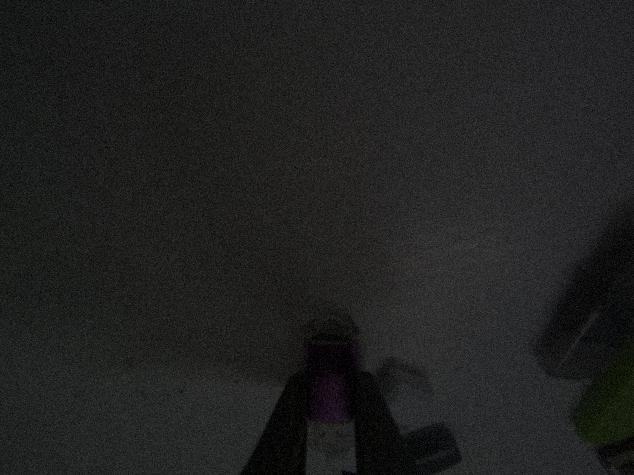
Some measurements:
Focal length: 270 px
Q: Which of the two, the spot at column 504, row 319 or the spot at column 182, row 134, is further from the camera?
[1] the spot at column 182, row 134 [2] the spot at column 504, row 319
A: [2] the spot at column 504, row 319
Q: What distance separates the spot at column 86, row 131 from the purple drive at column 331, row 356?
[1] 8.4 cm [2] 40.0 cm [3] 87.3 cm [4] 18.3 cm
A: [1] 8.4 cm
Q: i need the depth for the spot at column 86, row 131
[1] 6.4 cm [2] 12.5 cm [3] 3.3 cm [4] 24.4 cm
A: [1] 6.4 cm
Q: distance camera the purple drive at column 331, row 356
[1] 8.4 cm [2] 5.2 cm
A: [1] 8.4 cm
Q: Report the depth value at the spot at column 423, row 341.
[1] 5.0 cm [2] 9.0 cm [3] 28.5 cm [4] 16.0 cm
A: [2] 9.0 cm
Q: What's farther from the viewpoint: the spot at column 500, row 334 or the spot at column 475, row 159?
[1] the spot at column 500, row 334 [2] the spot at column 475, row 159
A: [1] the spot at column 500, row 334
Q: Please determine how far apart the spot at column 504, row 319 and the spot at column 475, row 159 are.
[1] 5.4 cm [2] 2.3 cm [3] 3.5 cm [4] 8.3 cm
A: [1] 5.4 cm
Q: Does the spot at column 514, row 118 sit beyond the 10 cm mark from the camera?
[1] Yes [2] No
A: [2] No
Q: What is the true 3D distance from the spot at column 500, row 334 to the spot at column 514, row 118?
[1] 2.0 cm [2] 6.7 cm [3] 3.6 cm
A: [2] 6.7 cm
